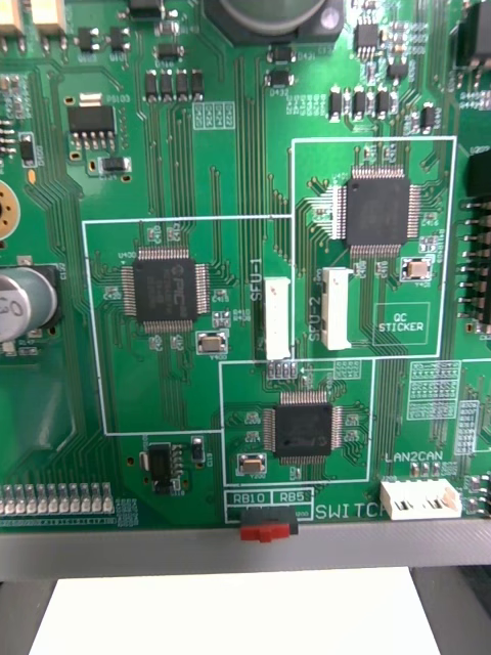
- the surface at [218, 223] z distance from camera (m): 0.062
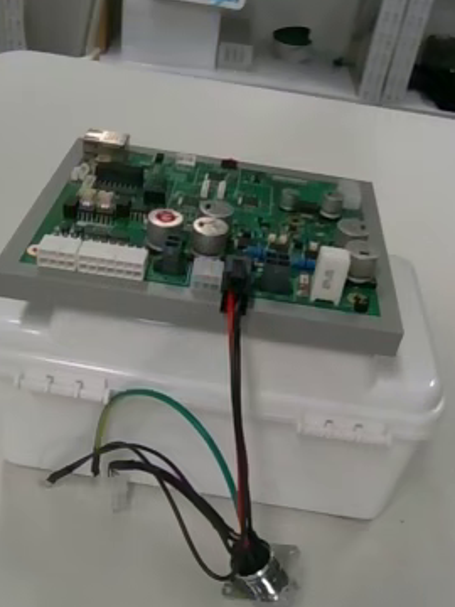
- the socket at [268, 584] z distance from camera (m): 0.319
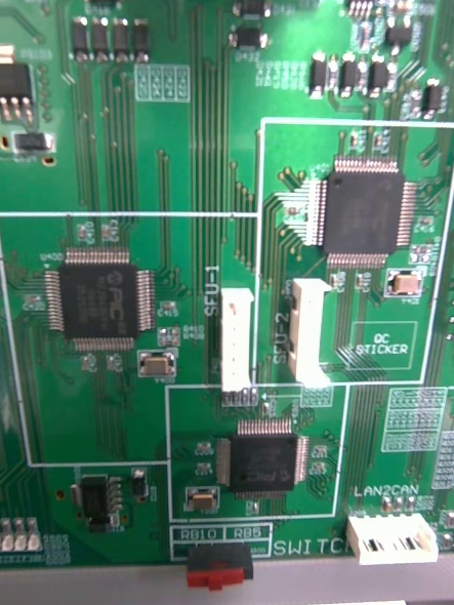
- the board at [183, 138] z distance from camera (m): 0.048
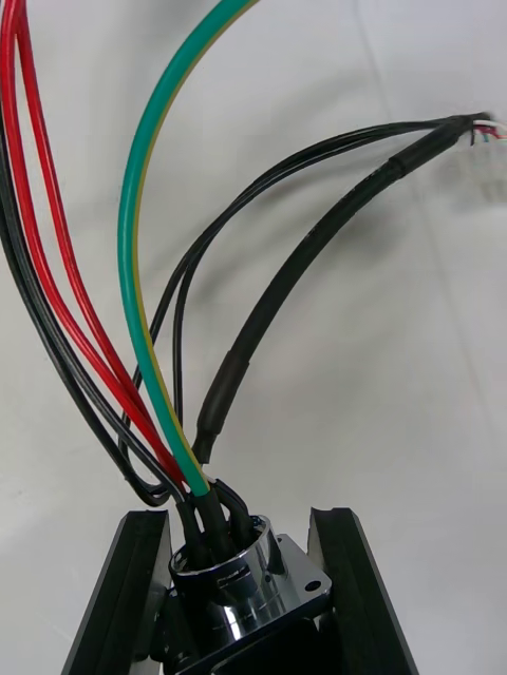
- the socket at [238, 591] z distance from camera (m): 0.081
